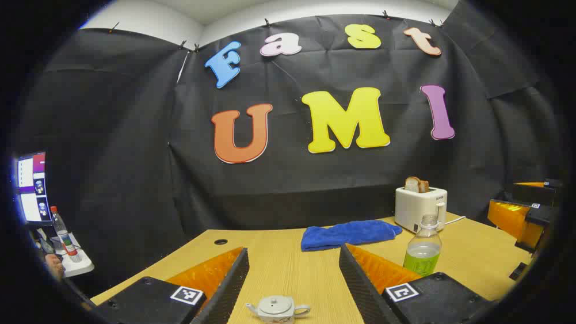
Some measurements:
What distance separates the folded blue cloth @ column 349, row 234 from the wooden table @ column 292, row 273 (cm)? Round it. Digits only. 25
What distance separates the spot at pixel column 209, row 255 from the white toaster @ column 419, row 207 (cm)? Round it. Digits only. 70
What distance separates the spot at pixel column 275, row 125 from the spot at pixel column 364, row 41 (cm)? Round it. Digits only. 75
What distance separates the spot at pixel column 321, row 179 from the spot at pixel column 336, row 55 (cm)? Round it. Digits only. 69
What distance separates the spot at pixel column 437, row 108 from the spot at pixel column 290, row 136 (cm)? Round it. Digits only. 75
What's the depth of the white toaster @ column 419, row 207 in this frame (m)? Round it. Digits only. 0.46
